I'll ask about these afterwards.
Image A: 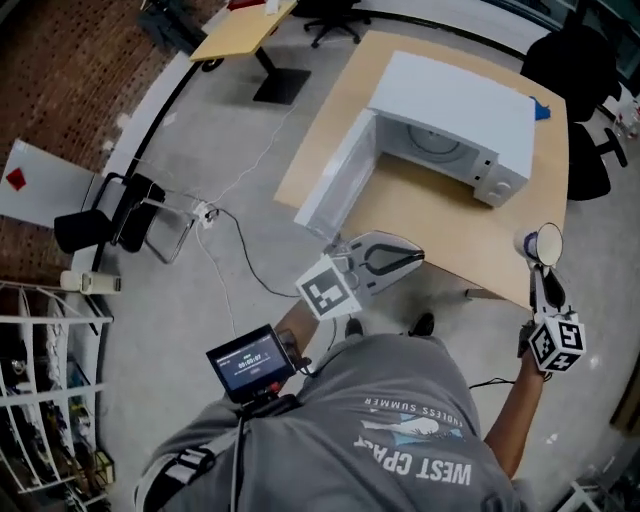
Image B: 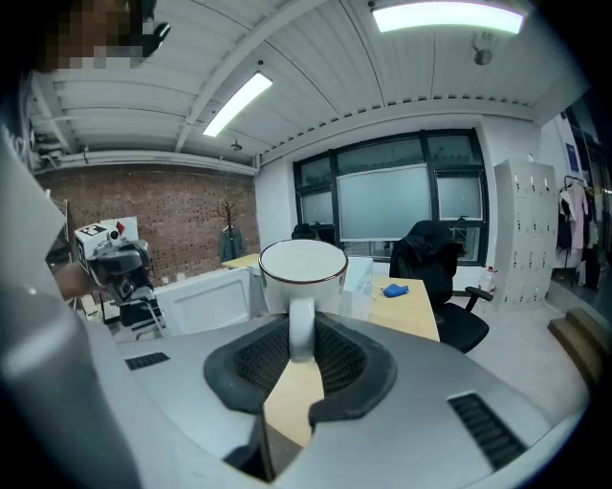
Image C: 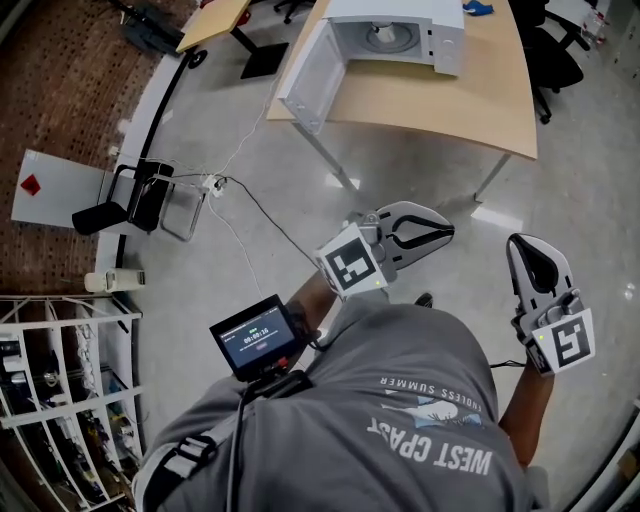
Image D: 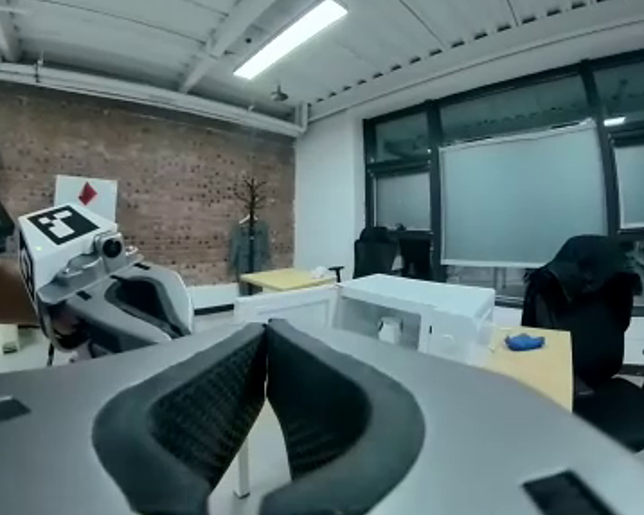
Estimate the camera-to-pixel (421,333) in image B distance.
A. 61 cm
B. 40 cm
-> B. 40 cm
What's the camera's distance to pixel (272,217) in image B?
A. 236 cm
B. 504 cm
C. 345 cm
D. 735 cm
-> C. 345 cm
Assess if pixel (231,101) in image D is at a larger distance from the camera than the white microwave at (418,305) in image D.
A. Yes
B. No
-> A. Yes
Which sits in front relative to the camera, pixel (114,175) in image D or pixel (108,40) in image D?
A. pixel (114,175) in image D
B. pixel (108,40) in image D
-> B. pixel (108,40) in image D
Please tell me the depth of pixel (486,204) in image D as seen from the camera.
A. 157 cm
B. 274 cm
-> B. 274 cm
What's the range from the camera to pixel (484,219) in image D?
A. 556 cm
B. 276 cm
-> B. 276 cm
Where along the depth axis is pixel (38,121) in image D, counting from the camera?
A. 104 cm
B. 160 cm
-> B. 160 cm
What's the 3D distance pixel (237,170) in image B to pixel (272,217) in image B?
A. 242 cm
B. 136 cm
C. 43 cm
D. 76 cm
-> B. 136 cm
